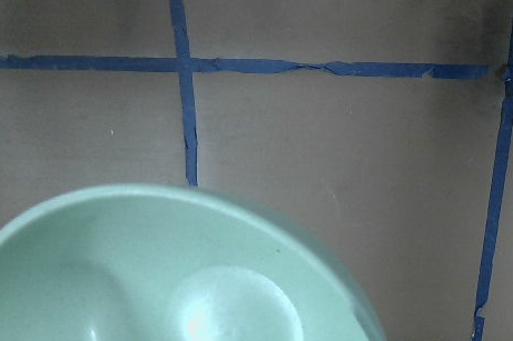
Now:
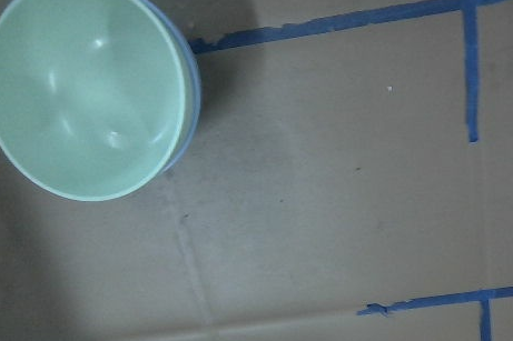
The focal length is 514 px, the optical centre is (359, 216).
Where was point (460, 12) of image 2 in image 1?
[175, 74]
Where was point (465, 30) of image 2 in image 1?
[182, 91]
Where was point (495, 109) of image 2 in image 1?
[212, 169]
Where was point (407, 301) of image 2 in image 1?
hidden
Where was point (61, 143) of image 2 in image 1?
out of view
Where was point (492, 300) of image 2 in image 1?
out of view
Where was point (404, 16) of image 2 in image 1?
[123, 68]
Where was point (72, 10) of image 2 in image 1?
out of view
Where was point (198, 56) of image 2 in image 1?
out of view
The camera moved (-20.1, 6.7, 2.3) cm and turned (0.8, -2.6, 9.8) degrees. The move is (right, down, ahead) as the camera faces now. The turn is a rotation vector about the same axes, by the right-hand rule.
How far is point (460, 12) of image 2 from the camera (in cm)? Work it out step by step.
In image 1: (175, 74)
Lens distortion: small
With the camera's turn undone = (175, 74) rotated by (-0.8, 2.6, -9.8) degrees = (181, 115)
Shift in x = 181 - 460 = -279 px
Pixels from centre = 181 - 359 = -178 px
Depth = (focal length * move right - pixels from centre * move ahead) / shift = (514 * (-20.1) - (-178) * 2.3) / (-279) = (-10331.4 - (-409.4)) / (-279) = -9922 / (-279) = 35.6 cm
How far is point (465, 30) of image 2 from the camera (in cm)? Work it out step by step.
In image 1: (182, 91)
Lens distortion: small
With the camera's turn undone = (182, 91) rotated by (-0.8, 2.6, -9.8) degrees = (190, 130)
Shift in x = 190 - 465 = -275 px
Pixels from centre = 190 - 359 = -169 px
Depth = (focal length * move right - pixels from centre * move ahead) / shift = (514 * (-20.1) - (-169) * 2.3) / (-275) = (-10331.4 - (-388.7)) / (-275) = -9942.7 / (-275) = 36.2 cm
